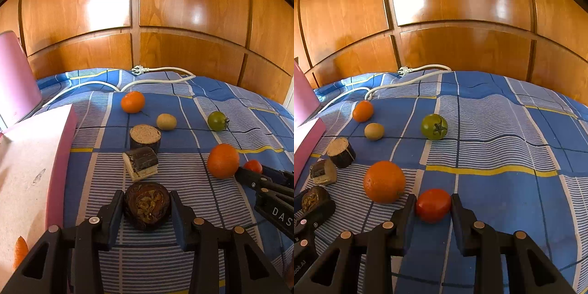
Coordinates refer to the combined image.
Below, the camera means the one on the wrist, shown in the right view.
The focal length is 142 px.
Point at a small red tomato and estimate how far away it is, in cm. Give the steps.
Location: (433, 204)
Endpoints: (415, 206), (450, 206)
Span in the image = 450 - 415 = 35 px
Physical span ≈ 2.7 cm
Depth = focal length * physical span / span in the image = 142 * 2.7 / 35 = 11.0 cm
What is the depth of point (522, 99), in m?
0.232
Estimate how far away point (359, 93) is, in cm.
32.4
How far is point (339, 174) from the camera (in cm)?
15.5
